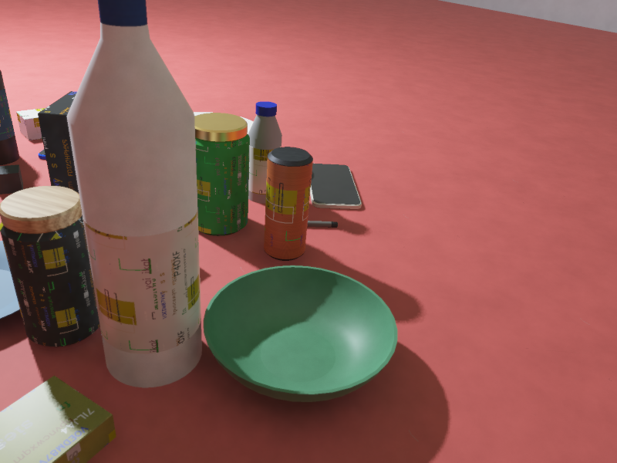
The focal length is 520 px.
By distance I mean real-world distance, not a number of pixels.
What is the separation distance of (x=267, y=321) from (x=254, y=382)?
0.13m

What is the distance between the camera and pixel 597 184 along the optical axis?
37.28 inches

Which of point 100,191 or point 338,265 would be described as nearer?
point 100,191

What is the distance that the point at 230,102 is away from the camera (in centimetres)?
121.3

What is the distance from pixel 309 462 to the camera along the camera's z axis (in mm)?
402

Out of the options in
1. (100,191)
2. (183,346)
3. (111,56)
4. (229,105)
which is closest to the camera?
(111,56)

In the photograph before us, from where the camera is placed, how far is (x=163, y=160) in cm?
35.8

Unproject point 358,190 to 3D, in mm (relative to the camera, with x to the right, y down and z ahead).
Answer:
(81, -66, 842)

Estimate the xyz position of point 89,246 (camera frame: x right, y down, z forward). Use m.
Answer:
(-0.169, 0.012, 0.398)

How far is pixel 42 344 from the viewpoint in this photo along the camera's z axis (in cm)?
47.9

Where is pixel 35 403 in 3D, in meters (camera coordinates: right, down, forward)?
(-0.210, 0.132, 0.398)

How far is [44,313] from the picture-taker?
18.13 inches

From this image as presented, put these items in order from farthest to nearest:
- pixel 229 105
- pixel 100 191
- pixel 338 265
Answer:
pixel 229 105, pixel 338 265, pixel 100 191

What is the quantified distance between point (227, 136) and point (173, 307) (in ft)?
0.86

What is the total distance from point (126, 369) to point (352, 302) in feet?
0.75

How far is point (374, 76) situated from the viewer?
156.4cm

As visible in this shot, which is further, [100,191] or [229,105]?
[229,105]

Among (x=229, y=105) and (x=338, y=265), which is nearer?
(x=338, y=265)

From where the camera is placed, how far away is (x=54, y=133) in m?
0.59

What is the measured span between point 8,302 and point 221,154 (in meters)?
0.28

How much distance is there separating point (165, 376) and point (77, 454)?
0.10 m

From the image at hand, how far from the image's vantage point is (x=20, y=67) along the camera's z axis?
1332 mm

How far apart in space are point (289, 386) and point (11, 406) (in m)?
0.22
